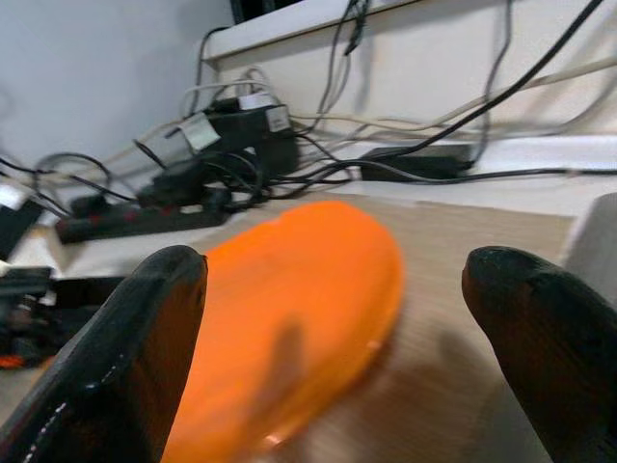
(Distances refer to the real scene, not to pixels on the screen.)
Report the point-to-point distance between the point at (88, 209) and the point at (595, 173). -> approx. 0.605 m
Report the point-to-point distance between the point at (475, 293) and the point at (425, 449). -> approx. 0.101 m
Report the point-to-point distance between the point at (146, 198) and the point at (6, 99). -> approx. 0.281 m
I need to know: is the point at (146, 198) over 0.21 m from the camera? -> yep
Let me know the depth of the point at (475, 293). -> approx. 0.093 m
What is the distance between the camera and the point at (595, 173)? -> approx. 0.384 m
